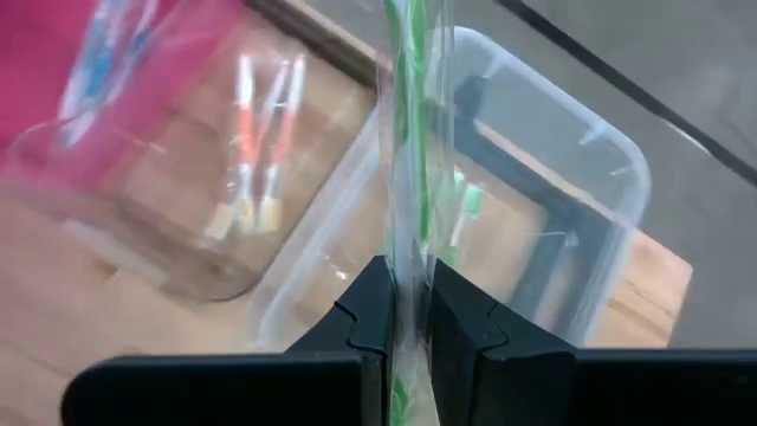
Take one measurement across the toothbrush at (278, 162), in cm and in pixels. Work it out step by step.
Real size ≈ 17.6 cm
Endpoints: (267, 232), (297, 56)
Size in the image = √((297 - 267)² + (232 - 56)²) = 179 px
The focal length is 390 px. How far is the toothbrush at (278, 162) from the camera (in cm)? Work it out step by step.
Distance = focal length × real size / size in the image = 390 × 17.6 / 179 = 38.3 cm
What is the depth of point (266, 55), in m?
0.376
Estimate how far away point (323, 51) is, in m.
0.387
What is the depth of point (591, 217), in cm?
41.5
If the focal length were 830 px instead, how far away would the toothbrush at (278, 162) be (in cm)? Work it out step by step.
Distance = focal length × real size / size in the image = 830 × 17.6 / 179 = 81.6 cm
